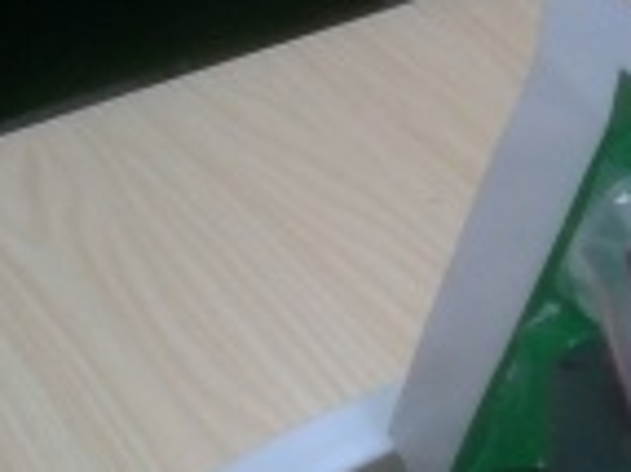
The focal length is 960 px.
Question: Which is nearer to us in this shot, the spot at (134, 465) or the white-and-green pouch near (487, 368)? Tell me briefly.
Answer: The white-and-green pouch near (487, 368) is closer to the camera.

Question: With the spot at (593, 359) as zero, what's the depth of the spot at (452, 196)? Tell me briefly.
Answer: 34.4 cm farther.

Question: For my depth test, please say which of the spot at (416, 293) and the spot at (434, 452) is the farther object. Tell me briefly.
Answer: The spot at (416, 293), it's more distant.

